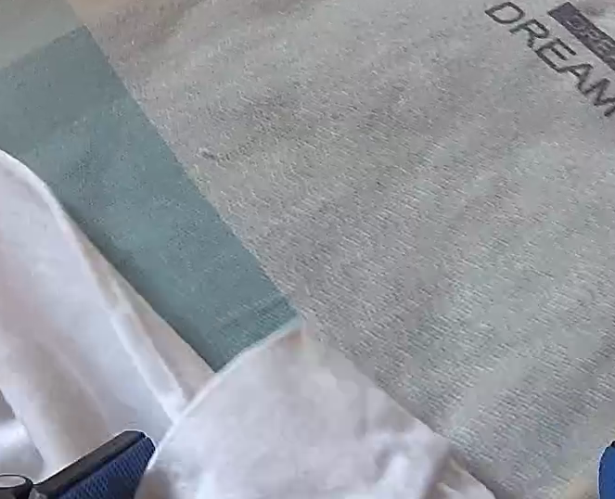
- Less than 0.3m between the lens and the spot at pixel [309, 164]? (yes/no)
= Yes.
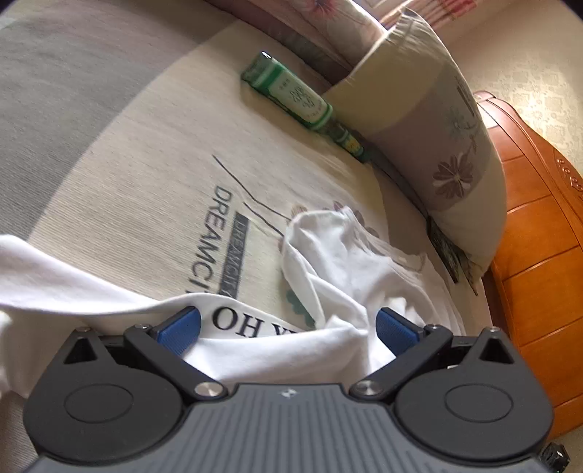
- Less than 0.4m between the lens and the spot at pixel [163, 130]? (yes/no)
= Yes.
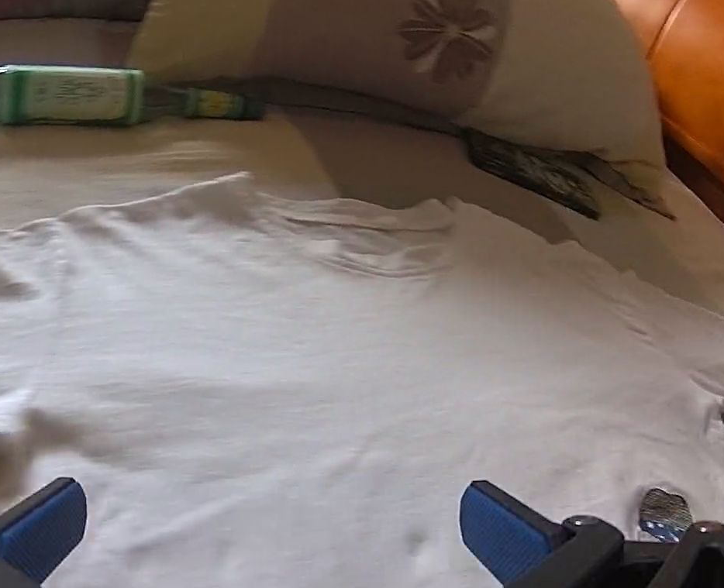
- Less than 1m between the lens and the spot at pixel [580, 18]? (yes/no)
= Yes.
